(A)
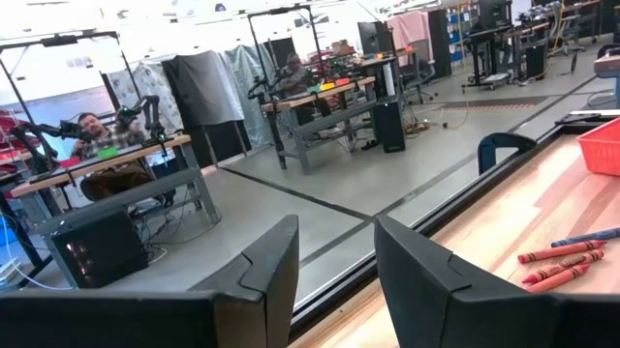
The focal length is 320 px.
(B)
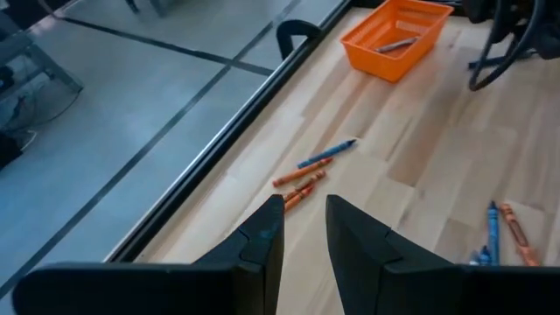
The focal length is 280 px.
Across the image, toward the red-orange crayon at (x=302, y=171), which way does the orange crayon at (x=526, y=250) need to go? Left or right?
Left.
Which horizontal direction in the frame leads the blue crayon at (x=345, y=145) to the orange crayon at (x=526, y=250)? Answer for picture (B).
Right.
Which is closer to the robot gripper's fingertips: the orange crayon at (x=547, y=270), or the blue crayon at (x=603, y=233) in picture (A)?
The orange crayon.
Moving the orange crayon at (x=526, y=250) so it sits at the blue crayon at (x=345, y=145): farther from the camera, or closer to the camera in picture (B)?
Farther.
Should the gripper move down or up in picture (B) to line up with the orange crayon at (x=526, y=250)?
Down.
